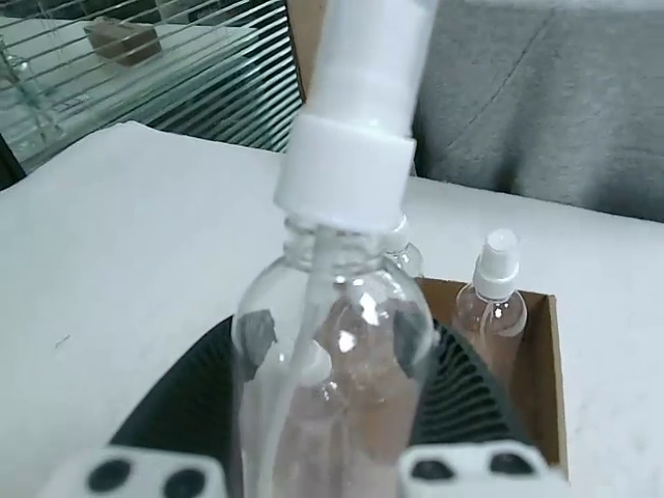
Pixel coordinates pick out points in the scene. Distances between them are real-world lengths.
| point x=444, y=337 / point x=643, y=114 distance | 35.9 cm |
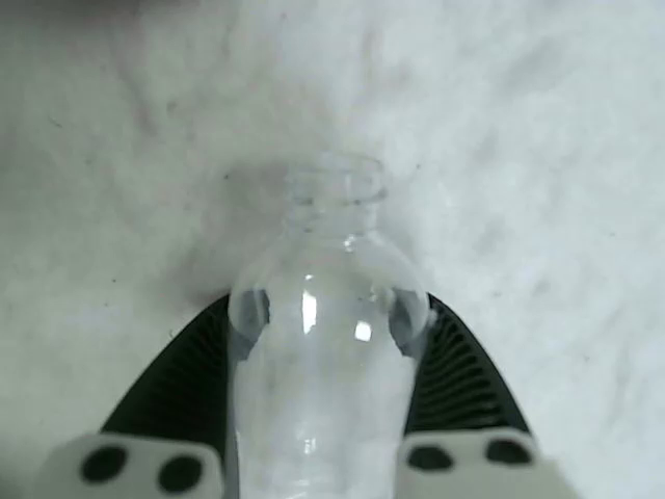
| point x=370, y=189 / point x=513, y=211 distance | 4.2 cm |
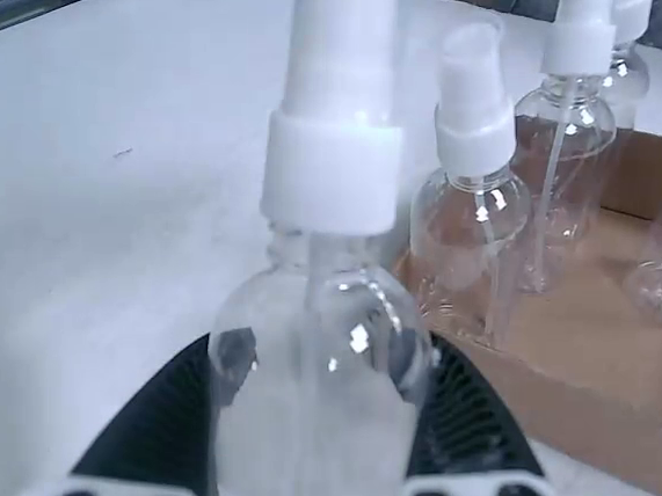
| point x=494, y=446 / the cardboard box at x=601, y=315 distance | 19.0 cm |
